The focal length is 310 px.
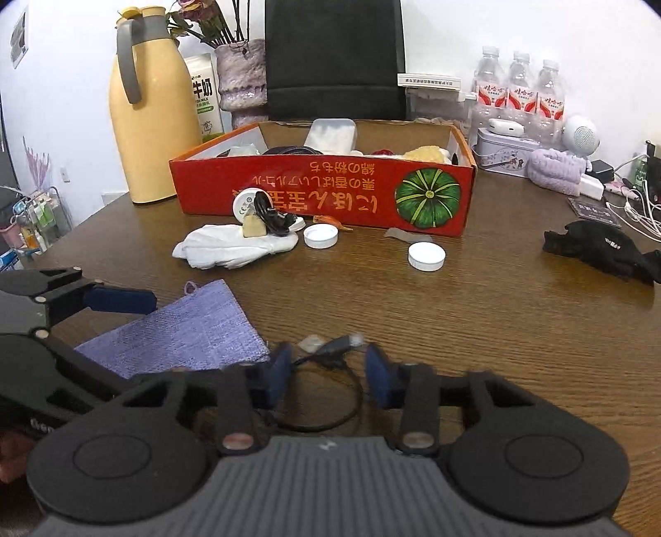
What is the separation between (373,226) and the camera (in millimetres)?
289

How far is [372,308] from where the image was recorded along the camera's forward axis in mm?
204

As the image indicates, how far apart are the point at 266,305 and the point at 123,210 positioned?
1.189 feet

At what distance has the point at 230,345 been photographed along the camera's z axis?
177mm

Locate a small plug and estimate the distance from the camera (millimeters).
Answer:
(331, 351), 168 millimeters

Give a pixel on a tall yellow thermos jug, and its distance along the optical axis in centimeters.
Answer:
(153, 131), 34.1 centimeters

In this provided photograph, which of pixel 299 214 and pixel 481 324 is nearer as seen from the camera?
pixel 481 324

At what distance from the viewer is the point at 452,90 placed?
0.372m

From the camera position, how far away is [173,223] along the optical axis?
33.4cm

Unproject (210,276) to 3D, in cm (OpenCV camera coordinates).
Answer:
(-10.0, -0.1, 24.2)

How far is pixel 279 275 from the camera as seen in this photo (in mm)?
239

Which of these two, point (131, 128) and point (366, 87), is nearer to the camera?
point (131, 128)

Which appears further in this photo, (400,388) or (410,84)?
(410,84)

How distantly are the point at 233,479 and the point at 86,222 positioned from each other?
0.535 m

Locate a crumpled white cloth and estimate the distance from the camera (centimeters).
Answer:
(236, 247), 25.2 centimeters

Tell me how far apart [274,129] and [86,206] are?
127.7 cm

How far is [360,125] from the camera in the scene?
0.432 meters

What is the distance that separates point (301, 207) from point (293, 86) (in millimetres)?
342

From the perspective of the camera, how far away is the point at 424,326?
18.8 cm

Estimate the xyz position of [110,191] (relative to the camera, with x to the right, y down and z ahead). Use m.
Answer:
(-0.906, -0.354, 0.999)
